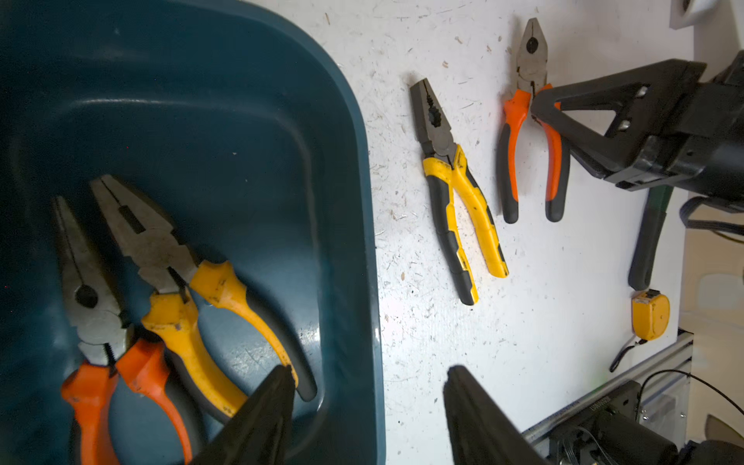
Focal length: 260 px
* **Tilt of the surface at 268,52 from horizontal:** 85 degrees
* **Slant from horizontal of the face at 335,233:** 84 degrees
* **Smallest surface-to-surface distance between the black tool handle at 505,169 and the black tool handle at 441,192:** 6.1 cm
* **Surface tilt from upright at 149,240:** 90 degrees
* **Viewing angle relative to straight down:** 24 degrees
